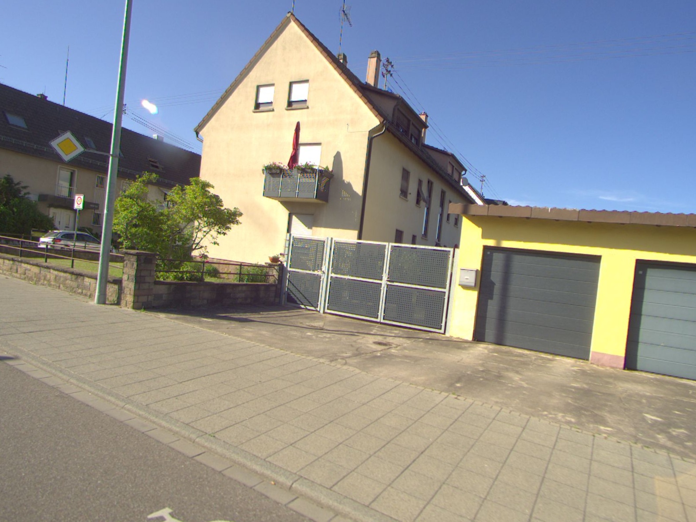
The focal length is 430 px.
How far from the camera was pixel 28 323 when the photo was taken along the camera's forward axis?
6538 mm

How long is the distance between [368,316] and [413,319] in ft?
4.38

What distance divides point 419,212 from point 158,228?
12.6 meters

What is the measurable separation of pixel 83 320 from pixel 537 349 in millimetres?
8752

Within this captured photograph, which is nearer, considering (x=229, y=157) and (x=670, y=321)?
(x=670, y=321)

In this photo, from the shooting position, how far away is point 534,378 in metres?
6.75

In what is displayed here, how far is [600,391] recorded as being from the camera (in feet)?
20.7

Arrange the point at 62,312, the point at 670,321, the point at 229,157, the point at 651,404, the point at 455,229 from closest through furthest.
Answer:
the point at 651,404, the point at 62,312, the point at 670,321, the point at 229,157, the point at 455,229

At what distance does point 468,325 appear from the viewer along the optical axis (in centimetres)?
978

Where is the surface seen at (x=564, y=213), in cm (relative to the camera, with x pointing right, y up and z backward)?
(433, 90, -854)

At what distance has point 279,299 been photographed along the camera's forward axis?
12362 millimetres

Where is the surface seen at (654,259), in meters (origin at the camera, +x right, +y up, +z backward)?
(5.93, 0.03, -8.23)

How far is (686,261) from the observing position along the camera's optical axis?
8.00 metres

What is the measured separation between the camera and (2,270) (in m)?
11.6

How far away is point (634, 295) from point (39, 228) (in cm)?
3245

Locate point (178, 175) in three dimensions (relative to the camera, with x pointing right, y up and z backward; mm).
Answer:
(-15969, 7698, -40907)

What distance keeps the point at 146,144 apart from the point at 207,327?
38.5 meters

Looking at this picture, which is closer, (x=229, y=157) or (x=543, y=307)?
(x=543, y=307)

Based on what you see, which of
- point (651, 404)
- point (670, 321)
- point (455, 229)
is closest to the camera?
point (651, 404)

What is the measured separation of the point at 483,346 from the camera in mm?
9168

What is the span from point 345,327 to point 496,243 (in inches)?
151

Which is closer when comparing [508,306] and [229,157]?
[508,306]

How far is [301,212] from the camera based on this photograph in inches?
691
